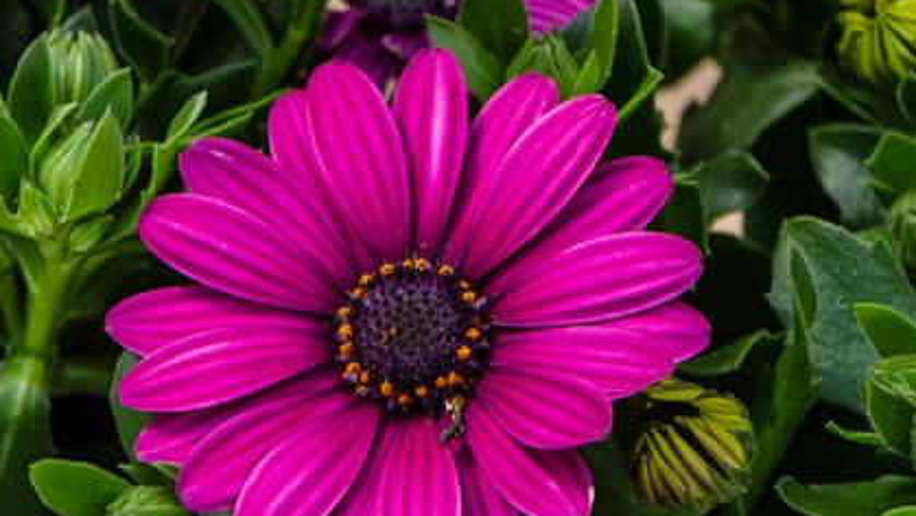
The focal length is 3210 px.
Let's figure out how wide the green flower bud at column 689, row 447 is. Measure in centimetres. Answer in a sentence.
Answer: The real-world width of the green flower bud at column 689, row 447 is close to 1.2 centimeters.
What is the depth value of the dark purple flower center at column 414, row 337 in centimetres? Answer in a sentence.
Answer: The camera sees the dark purple flower center at column 414, row 337 at a depth of 31.9 centimeters.
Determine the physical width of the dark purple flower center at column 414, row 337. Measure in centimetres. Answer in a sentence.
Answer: The width across the dark purple flower center at column 414, row 337 works out to 1.6 centimeters.
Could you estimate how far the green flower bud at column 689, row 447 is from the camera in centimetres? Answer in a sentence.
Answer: The z-distance from the camera to the green flower bud at column 689, row 447 is 31.9 centimeters.
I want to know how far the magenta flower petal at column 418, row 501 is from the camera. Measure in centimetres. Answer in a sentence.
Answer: Measured from the camera, the magenta flower petal at column 418, row 501 is 30.8 centimeters away.
